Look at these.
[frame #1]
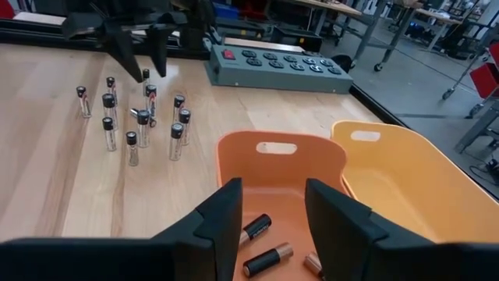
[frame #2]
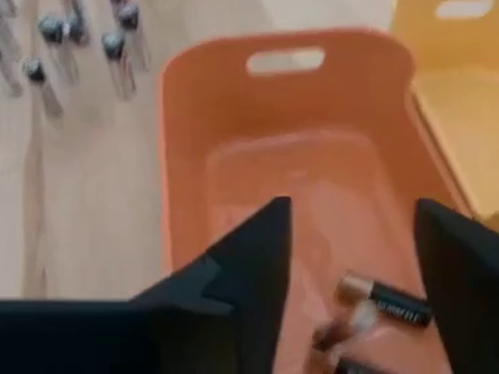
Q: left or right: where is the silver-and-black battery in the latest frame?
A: Left.
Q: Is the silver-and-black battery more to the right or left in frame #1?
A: Left.
